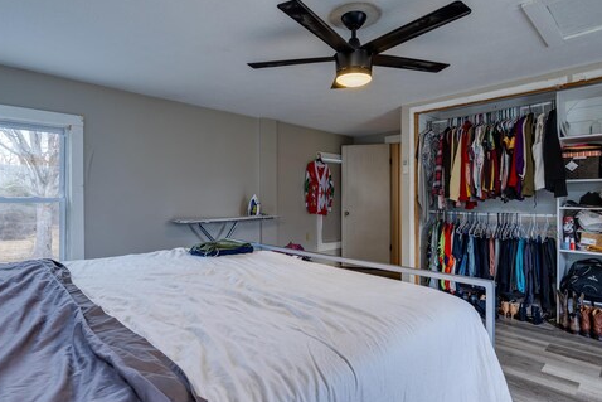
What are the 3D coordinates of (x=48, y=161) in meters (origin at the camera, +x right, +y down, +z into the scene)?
(-2.23, -0.34, 2.99)

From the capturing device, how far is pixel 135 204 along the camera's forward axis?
3.38 meters

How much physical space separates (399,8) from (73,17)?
189 cm

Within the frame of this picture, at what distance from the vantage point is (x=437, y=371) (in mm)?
1132

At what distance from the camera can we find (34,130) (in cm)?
291

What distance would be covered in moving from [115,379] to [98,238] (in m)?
2.81

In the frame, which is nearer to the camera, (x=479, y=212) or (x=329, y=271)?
(x=329, y=271)

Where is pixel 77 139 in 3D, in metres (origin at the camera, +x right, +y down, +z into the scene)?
(-1.99, -0.55, 3.01)

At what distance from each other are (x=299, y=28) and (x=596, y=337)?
3.27m

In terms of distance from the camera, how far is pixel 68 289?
1.48 m

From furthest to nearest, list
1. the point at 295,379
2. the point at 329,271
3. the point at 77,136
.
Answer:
the point at 77,136 > the point at 329,271 > the point at 295,379

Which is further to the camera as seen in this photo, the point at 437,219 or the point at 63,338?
the point at 437,219

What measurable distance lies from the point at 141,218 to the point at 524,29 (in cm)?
354

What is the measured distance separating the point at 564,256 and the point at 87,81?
15.3 feet

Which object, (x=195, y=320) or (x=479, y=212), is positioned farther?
(x=479, y=212)

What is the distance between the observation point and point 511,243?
3139 millimetres

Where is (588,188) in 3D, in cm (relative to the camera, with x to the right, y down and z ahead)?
(266, -11, 305)

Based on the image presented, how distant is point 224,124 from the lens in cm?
412

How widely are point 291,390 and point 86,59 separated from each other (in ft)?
9.35

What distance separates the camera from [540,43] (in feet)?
7.50

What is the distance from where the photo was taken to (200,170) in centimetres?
388

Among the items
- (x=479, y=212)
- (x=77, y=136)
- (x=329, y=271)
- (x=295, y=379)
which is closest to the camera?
(x=295, y=379)

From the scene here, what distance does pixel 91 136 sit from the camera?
311 centimetres
